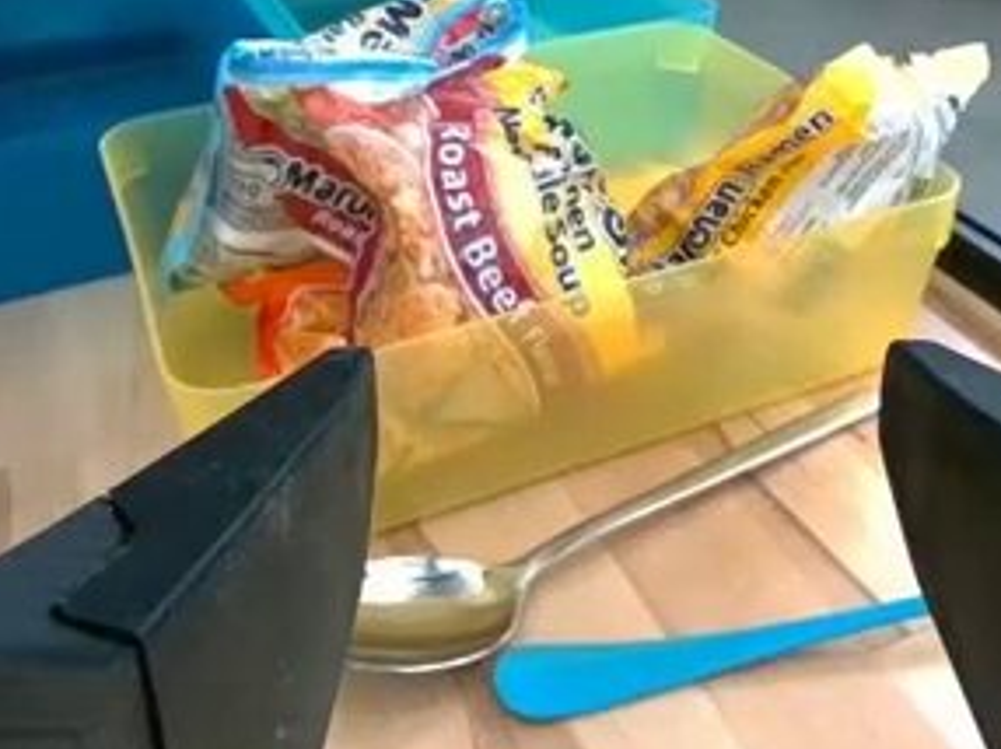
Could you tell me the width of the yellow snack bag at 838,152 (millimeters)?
~43 mm

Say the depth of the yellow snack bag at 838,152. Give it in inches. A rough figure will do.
~13 in

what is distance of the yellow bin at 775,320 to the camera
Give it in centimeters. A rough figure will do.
~35 cm

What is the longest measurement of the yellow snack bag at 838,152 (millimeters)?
~111 mm

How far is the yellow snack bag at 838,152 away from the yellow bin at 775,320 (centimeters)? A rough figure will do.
~5 cm

